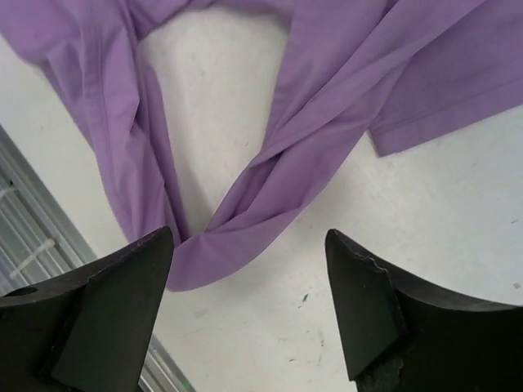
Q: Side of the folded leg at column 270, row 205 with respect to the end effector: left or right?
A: right
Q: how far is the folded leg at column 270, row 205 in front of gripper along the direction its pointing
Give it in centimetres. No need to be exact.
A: 6 cm
